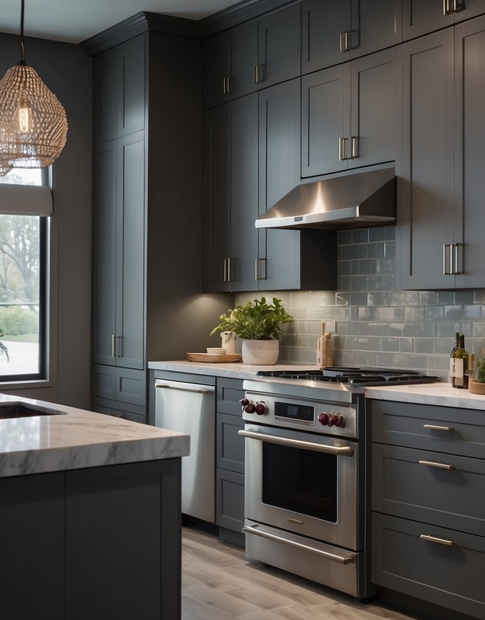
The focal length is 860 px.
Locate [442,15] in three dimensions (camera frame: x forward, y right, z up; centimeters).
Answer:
(379, 88, 130)

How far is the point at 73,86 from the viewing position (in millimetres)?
5853

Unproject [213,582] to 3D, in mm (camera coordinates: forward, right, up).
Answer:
(3993, -132, -1263)

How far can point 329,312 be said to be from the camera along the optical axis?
489cm

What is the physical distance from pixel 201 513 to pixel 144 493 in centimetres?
222

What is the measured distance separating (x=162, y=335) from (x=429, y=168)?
2.13 meters

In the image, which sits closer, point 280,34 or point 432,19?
point 432,19

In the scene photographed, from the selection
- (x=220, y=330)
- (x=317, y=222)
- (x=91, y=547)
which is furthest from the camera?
(x=220, y=330)

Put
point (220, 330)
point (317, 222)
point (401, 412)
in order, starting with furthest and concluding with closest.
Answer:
1. point (220, 330)
2. point (317, 222)
3. point (401, 412)

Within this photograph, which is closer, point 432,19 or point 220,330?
point 432,19

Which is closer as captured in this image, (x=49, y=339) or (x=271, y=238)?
(x=271, y=238)

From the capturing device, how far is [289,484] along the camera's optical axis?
4090 millimetres

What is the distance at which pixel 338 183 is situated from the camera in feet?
14.2

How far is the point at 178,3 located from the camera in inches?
198

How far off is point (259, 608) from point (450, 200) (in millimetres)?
1934

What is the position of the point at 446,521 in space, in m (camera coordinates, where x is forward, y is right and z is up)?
(3.38, 0.80, -0.83)

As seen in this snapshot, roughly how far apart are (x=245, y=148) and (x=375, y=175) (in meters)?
1.20

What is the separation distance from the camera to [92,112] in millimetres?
5926

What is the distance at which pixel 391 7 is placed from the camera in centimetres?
406

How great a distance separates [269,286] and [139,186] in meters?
1.13

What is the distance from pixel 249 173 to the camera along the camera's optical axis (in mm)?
5044

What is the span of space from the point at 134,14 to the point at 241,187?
4.10 feet

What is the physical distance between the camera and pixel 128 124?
5.50 m
